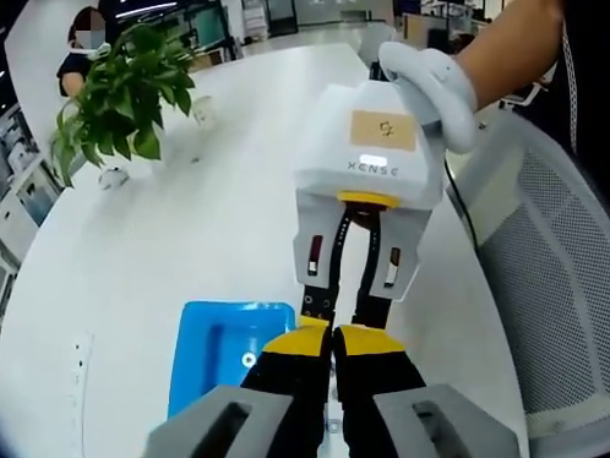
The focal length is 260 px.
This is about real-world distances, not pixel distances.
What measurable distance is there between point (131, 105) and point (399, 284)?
0.456m

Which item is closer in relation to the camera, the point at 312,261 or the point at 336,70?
the point at 312,261

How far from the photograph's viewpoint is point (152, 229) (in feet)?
1.367

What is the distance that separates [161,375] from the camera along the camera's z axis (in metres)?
0.247

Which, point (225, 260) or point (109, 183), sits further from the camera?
point (109, 183)

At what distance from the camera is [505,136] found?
25.0 centimetres

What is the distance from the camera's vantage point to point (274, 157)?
490mm

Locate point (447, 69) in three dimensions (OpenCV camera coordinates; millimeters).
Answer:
(56, -63, 77)

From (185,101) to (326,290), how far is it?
1.746 feet

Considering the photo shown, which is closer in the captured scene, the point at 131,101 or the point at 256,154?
the point at 131,101

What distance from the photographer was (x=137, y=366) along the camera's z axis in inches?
9.99

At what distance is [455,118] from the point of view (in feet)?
0.274

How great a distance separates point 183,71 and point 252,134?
226 mm

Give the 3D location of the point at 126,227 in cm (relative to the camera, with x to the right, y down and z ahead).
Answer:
(-36.4, 0.4, 43.8)

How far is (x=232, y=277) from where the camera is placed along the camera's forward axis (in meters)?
0.329

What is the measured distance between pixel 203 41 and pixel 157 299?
5.290ft

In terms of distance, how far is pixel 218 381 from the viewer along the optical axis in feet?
0.778

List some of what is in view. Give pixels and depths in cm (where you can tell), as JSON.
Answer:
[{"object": "tan square label", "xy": [384, 131], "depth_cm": 9.0}, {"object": "mesh chair", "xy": [546, 283]}]
